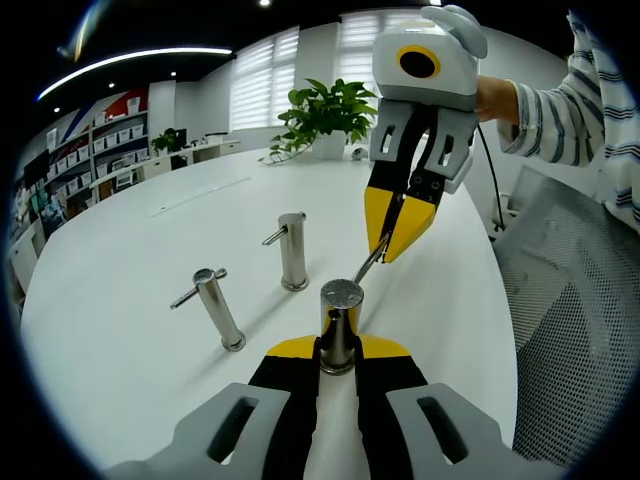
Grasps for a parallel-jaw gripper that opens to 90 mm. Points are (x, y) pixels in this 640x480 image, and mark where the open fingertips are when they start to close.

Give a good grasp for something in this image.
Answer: [[176, 314], [256, 317]]

